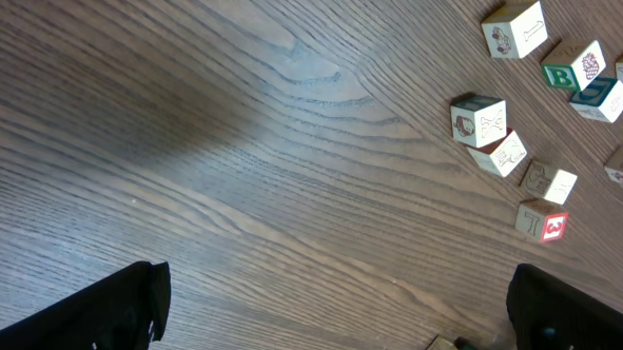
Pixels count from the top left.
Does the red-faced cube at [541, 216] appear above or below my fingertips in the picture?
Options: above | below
above
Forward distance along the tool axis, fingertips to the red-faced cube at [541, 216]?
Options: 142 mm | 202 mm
202 mm
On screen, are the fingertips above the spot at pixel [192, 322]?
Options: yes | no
yes
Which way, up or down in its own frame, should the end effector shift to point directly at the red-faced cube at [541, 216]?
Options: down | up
down
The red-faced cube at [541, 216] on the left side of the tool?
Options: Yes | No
No
